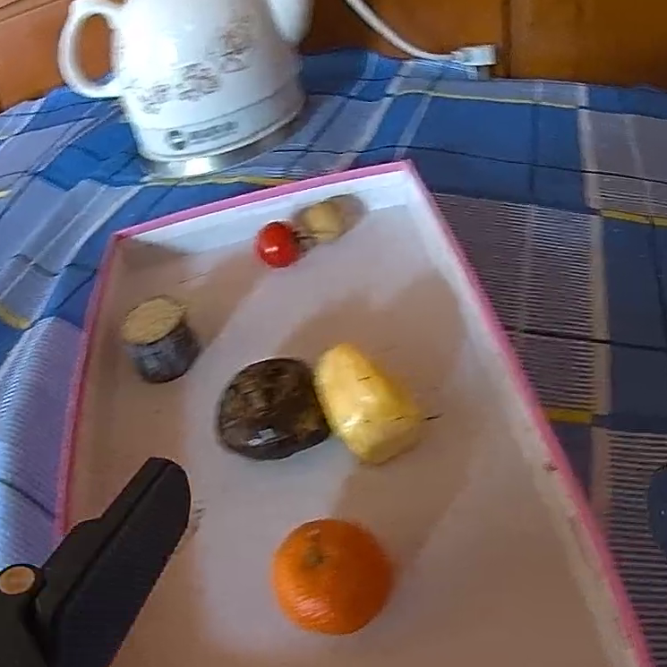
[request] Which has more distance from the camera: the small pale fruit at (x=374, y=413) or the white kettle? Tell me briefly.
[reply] The white kettle, I'd say.
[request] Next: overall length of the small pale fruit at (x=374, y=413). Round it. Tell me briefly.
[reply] Maybe 5cm.
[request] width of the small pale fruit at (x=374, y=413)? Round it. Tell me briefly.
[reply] Best guess: 3cm.
